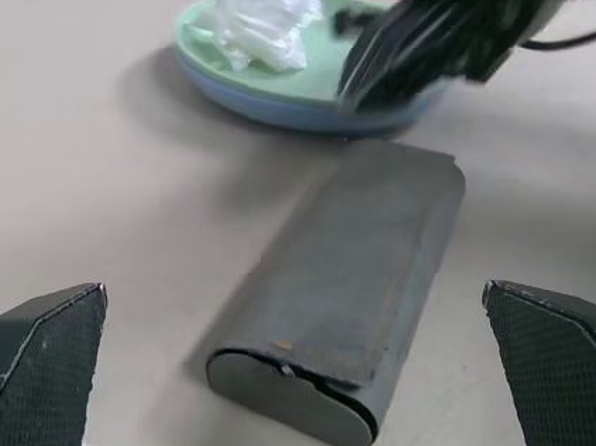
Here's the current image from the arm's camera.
Where along the depth axis is the point at 413,134, counting from the camera (centimeters)? Just the number. 35.0
Which is nearer to us in this shot, the point at 79,339 or the crumpled white tissue? point at 79,339
